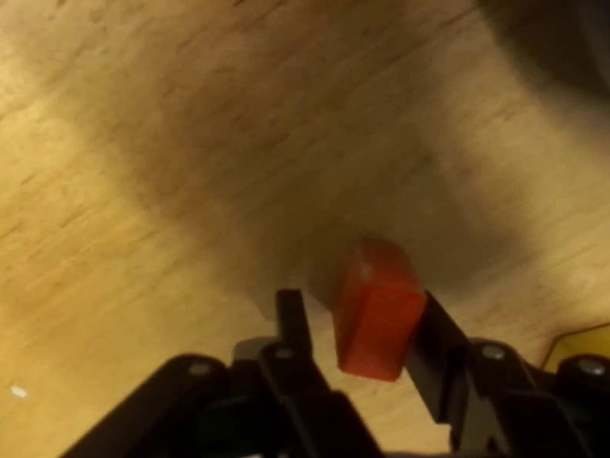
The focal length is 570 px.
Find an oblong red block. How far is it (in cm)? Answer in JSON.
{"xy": [379, 333], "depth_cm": 15.1}
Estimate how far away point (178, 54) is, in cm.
14.7
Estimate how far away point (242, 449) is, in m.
0.121
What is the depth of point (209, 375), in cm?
11.5
